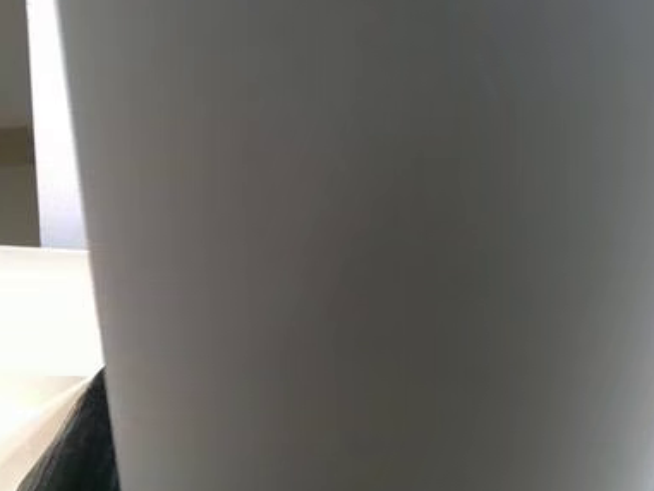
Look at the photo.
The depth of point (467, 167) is 4.5 cm.
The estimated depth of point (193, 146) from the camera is 4.6 cm.
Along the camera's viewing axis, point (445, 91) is 4.3 cm out.
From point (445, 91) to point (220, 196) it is 1.6 cm.
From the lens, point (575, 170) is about 4.5 cm away.
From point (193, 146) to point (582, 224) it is 2.6 cm.
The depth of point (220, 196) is 4.7 cm.
